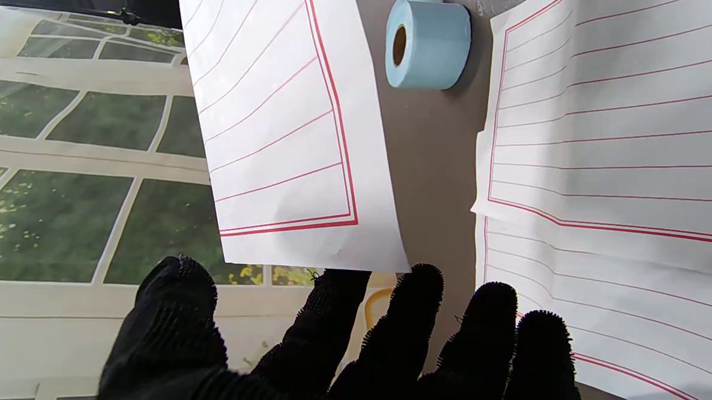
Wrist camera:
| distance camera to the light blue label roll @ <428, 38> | 33.3 centimeters |
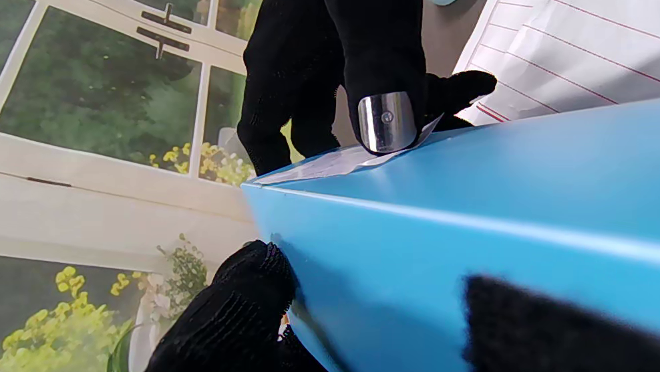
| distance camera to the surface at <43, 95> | 42.9 centimeters |
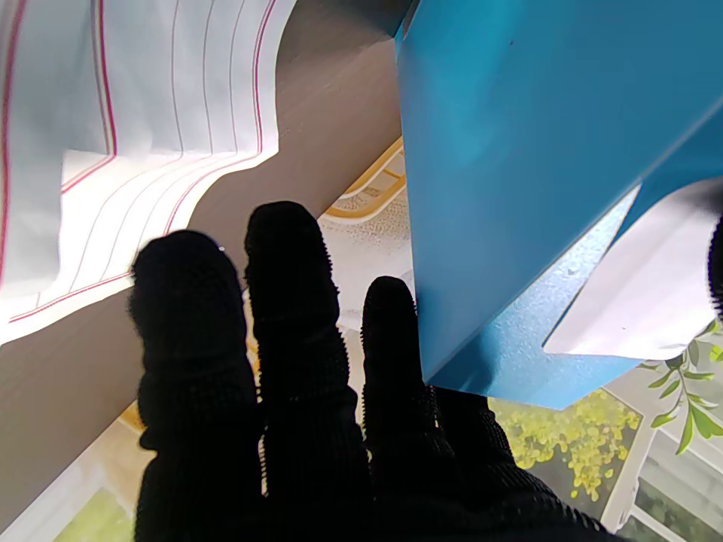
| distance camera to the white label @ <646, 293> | 9.6 centimeters |
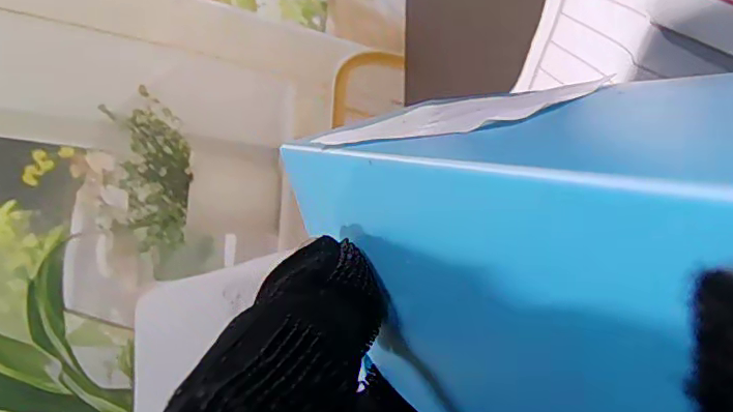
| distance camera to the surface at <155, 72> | 43.1 centimeters |
